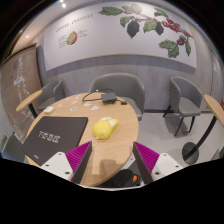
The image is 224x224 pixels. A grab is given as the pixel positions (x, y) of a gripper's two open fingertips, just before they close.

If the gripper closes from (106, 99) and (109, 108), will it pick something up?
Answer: No

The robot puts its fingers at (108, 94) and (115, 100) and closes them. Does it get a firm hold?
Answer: No

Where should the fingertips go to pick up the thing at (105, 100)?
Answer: [[100, 102], [117, 100]]

